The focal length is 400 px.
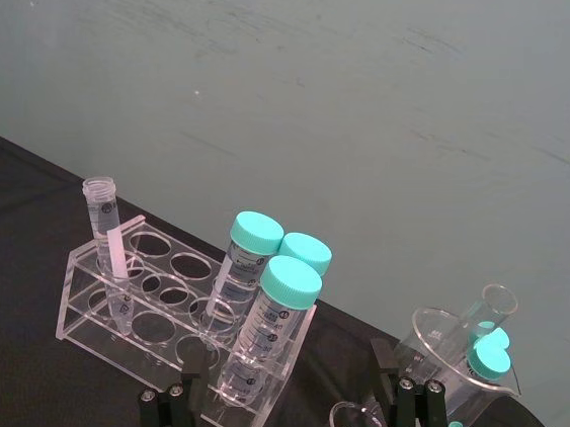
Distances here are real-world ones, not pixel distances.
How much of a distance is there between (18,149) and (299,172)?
1.530 ft

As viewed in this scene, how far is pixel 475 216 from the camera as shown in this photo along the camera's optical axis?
0.717m

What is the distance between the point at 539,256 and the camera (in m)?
0.712

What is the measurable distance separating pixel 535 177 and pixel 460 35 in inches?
10.38

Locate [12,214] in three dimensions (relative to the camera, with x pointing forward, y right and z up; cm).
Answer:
(36.5, -25.8, 0.0)

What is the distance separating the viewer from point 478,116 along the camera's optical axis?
66.3 centimetres

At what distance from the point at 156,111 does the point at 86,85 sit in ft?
0.557

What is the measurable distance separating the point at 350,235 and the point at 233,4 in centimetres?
47.8

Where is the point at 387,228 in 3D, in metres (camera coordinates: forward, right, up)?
(0.768, 0.194, -0.028)

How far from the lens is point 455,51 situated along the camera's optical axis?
0.639 metres

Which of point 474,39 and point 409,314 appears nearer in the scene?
point 474,39

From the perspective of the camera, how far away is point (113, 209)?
0.782 feet

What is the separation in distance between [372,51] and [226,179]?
1.204 ft

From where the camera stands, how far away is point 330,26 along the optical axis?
2.206 feet

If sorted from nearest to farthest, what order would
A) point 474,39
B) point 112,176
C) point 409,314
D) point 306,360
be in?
point 306,360 < point 474,39 < point 409,314 < point 112,176

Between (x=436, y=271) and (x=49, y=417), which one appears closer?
(x=49, y=417)

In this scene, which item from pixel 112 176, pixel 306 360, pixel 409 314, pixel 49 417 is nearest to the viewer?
pixel 49 417

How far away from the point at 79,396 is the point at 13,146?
0.354 m

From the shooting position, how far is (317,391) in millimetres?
322

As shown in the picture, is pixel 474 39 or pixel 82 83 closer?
pixel 474 39

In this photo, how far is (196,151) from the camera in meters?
0.816

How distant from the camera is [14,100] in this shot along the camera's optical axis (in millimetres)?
884

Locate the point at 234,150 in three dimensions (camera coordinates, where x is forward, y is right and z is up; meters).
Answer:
(0.794, -0.102, 0.126)
